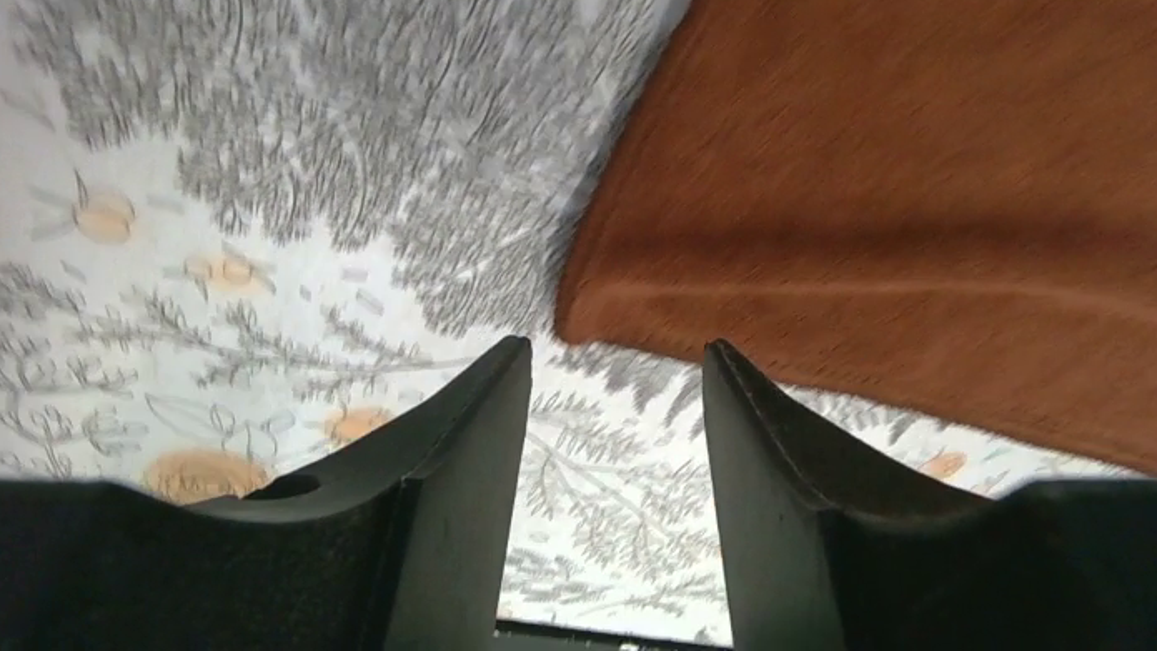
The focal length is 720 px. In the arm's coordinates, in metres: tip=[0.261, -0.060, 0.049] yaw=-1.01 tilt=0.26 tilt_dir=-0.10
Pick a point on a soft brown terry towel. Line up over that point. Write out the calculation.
Soft brown terry towel: at (964, 188)
Where the gripper would land: (589, 228)
Offset right in the picture ≈ 0.104 m
Offset up in the picture ≈ 0.002 m
Picture right, in the arm's axes = (cos(yaw), sin(yaw)) = (cos(-1.01), sin(-1.01)) = (0.532, -0.847)
Picture up, in the arm's axes = (-sin(yaw), cos(yaw)) = (0.847, 0.532)
Move = offset right × picture right + offset up × picture up = 0.104 × (0.532, -0.847) + 0.002 × (0.847, 0.532) = (0.057, -0.087) m
Target = tip + move = (0.261, -0.060) + (0.057, -0.087) = (0.318, -0.147) m
Distance to move = √(0.057² + (-0.087)²) = 0.104 m
Lined up to begin with (within 0.02 m)? 0.104 ≥ 0.02, so no
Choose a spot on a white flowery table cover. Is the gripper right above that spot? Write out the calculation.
White flowery table cover: at (283, 59)
Where the gripper would land: (589, 228)
Offset right in the picture ≈ -0.063 m
Offset up in the picture ≈ 0.048 m
Picture right, in the arm's axes = (cos(yaw), sin(yaw)) = (cos(-1.01), sin(-1.01)) = (0.532, -0.847)
Picture up, in the arm's axes = (-sin(yaw), cos(yaw)) = (0.847, 0.532)
Move = offset right × picture right + offset up × picture up = -0.063 × (0.532, -0.847) + 0.048 × (0.847, 0.532) = (0.007, 0.079) m
Target = tip + move = (0.261, -0.060) + (0.007, 0.079) = (0.268, 0.019) m
Distance to move = √(0.007² + 0.079²) = 0.079 m
Lined up (within 0.02 m)? 0.079 ≥ 0.02, so no
